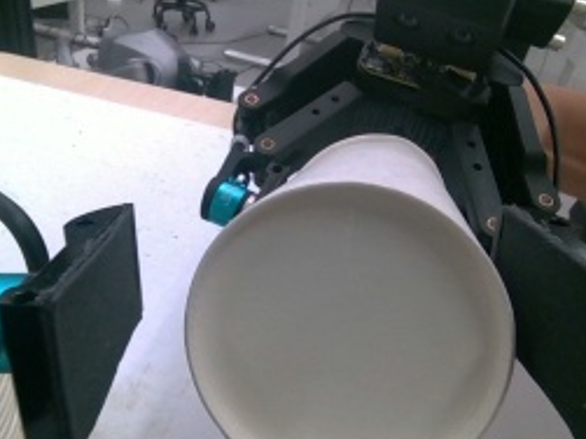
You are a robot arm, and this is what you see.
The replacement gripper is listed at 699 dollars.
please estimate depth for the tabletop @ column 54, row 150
0.427 m.
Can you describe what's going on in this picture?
A pale cup fills the middle of the view, with its round end facing the camera and a black mechanical gripper with teal parts behind it. More black gripper jaws show at the left and right edges. Below is a white tabletop, and a cluttered room with the wheeled base of a chair is visible in the background.
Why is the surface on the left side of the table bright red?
The table's surface there isn't red; it's white.
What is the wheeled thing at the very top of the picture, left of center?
The base of a rolling chair
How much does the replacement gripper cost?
699 dollars
